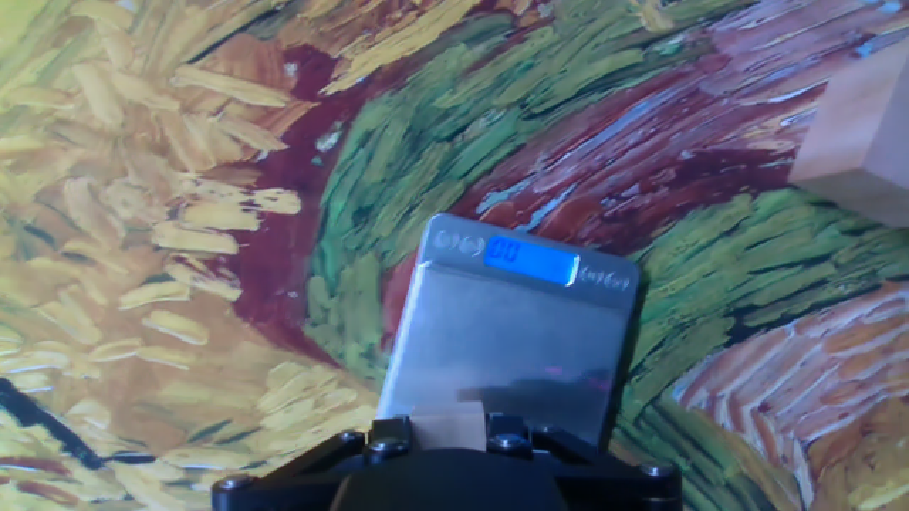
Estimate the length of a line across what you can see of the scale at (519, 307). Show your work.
True size ~ 10.4 cm
Edge pixels: (404, 314), (617, 366)
Apparent size = sqrt((617 - 404)**2 + (366 - 314)**2) = 219 px
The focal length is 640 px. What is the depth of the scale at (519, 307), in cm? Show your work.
Depth = focal length * true size / apparent size = 640 * 10.4 / 219 = 30.4 cm
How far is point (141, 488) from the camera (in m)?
0.318
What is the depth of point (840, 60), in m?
0.316
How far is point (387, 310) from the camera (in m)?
0.319
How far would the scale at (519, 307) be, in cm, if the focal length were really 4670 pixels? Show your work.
Depth = focal length * true size / apparent size = 4670 * 10.4 / 219 = 221.8 cm
